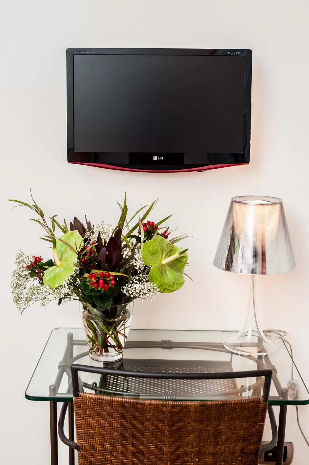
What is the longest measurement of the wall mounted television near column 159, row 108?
0.51 meters.
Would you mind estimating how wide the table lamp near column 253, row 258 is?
0.22 meters.
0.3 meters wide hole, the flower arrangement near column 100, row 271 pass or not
No.
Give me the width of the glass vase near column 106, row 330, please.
0.12 meters.
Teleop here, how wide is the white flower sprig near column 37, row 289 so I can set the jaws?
0.18 meters.
